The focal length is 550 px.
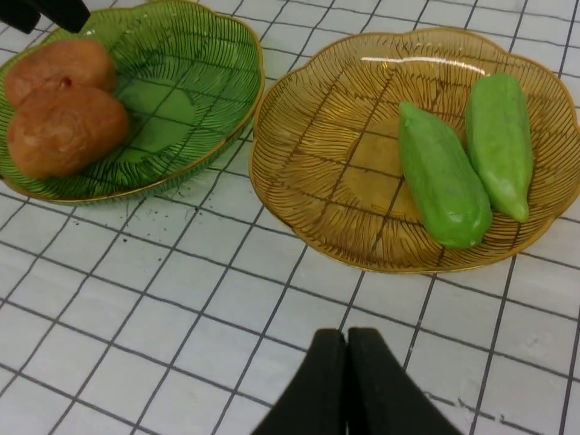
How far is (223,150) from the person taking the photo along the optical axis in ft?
1.43

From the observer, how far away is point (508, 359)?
33.4cm

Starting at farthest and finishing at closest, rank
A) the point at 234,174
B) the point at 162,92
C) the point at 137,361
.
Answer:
the point at 162,92, the point at 234,174, the point at 137,361

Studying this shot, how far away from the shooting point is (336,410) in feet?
0.27

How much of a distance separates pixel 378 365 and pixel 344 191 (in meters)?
0.34

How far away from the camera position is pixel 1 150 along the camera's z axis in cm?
47.3

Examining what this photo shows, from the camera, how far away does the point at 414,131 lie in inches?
15.84

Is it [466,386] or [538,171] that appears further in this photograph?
[538,171]

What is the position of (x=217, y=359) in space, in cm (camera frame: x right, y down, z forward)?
(-4.8, 9.3, 36.3)

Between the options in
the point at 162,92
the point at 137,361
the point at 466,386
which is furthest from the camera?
the point at 162,92

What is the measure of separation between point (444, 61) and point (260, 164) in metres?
0.19

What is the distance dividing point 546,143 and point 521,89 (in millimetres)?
55

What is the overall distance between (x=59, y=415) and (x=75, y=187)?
7.33 inches

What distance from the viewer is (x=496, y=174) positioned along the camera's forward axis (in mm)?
373

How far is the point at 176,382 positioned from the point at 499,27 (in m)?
0.44

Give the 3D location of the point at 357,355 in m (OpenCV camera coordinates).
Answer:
(0.012, 0.025, 0.100)

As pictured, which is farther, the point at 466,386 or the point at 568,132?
the point at 568,132

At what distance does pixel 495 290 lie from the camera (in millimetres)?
364

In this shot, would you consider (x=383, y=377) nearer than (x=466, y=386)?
Yes

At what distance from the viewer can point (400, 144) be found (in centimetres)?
42.1

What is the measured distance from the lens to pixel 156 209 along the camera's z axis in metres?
0.45

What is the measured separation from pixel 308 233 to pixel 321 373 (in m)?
0.30

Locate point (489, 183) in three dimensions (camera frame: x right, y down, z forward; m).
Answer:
(0.139, -0.024, 0.375)
